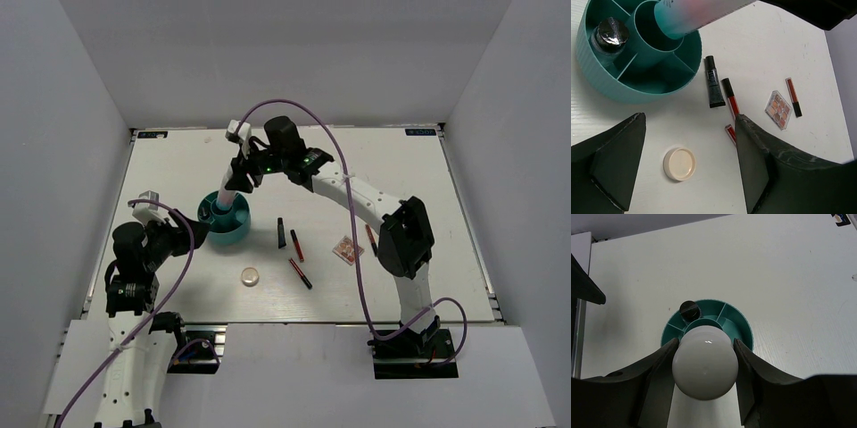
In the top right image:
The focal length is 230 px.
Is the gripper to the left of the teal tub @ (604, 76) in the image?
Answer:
no
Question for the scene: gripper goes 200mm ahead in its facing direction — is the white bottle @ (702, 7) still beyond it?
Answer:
no
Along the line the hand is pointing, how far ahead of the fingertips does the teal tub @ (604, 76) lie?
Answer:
Moving straight along its axis, the tool tip reaches the level of the teal tub @ (604, 76) after 8.2cm.
